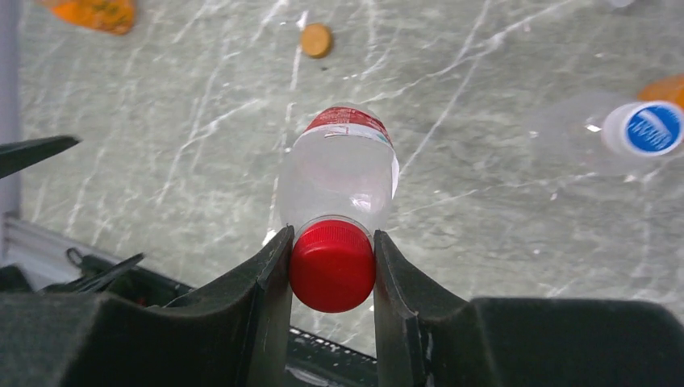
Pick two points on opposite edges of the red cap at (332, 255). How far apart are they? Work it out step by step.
Physical span ~ 3.4 cm
Opposite edges: (332, 219), (332, 312)
Span in the image = 312 - 219 = 93 px
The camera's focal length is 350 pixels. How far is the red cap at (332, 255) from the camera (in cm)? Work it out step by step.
Distance from the camera = focal length * physical span / span in the image = 350 * 3.4 / 93 = 12.8 cm
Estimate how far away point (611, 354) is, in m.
0.03
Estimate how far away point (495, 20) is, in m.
0.38
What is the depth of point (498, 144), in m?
0.40
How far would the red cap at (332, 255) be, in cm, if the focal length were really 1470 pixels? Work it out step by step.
Distance from the camera = focal length * physical span / span in the image = 1470 * 3.4 / 93 = 53.7 cm
